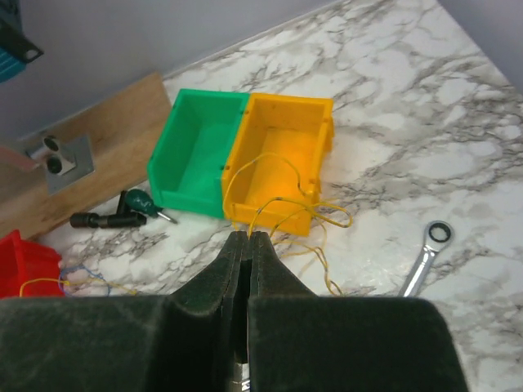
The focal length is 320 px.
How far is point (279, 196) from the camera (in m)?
0.473
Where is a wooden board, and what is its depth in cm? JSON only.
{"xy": [124, 126], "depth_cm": 59.6}
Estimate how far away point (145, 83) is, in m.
0.628
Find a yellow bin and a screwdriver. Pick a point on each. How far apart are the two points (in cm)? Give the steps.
Yellow bin: at (291, 128), depth ≈ 50.6 cm
Screwdriver: at (139, 200), depth ≈ 50.1 cm
Gap in the image plane ≈ 26.4 cm
Depth gap = 50.6 − 50.1 = 0.5 cm
Straight-line distance = √(gap in the image plane² + depth gap²) = √(26.4² + 0.5²) = 26.4 cm
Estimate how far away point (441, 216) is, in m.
0.410
